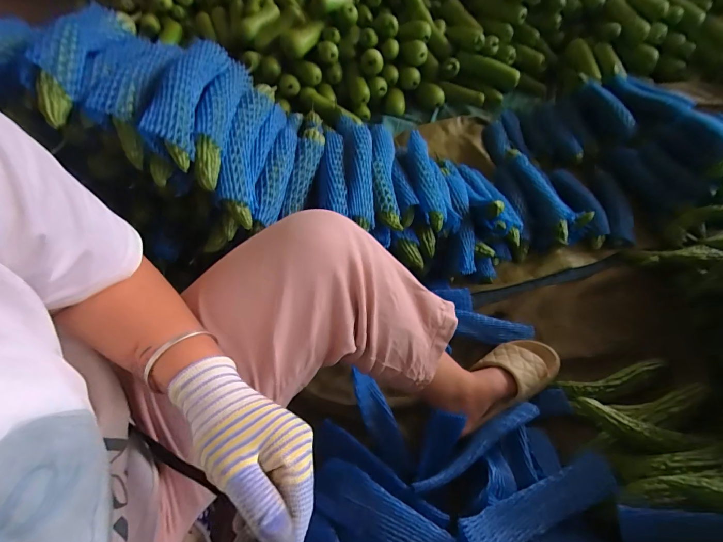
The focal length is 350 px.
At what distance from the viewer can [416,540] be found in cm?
45.1

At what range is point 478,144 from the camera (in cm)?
108.6

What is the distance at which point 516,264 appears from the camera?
81.0 cm

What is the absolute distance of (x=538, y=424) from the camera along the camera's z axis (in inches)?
23.47

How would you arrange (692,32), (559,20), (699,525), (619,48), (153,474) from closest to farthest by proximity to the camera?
(153,474), (699,525), (619,48), (692,32), (559,20)

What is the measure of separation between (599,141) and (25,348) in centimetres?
119.0

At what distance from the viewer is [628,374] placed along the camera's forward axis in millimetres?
620

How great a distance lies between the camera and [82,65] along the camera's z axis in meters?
0.456

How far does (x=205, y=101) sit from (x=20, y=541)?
19.85 inches

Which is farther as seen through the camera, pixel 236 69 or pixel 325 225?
pixel 236 69

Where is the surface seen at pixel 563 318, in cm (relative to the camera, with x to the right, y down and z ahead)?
(42.3, 10.0, 73.0)

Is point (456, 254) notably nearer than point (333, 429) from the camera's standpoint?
No

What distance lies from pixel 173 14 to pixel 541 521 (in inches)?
71.07

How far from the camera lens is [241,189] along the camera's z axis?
0.515m

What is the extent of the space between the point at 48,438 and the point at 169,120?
0.388 metres

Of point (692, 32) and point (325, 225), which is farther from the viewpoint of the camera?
point (692, 32)

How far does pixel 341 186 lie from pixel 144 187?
310 millimetres

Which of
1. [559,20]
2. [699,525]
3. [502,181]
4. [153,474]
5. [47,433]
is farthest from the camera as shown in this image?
[559,20]

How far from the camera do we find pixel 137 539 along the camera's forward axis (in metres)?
0.274

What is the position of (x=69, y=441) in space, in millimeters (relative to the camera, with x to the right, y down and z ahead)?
(-175, 102, 209)

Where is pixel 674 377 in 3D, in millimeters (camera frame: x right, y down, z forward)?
(554, 188, 617)

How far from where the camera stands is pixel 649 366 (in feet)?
2.057

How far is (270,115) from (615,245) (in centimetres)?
79.2
